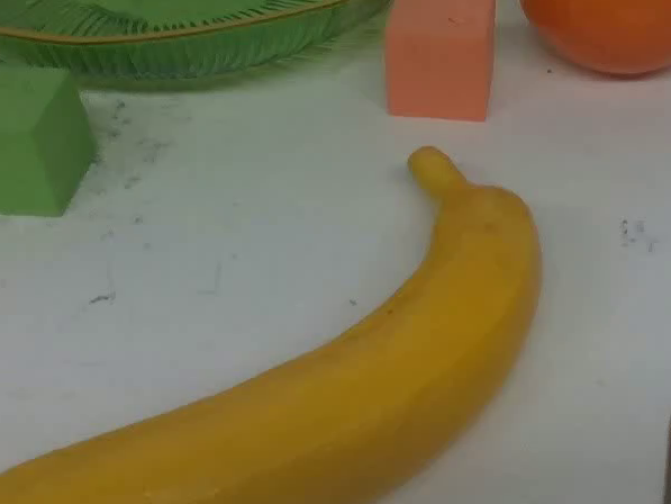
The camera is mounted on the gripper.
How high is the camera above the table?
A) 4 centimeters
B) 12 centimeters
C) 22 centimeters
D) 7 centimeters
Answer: C)
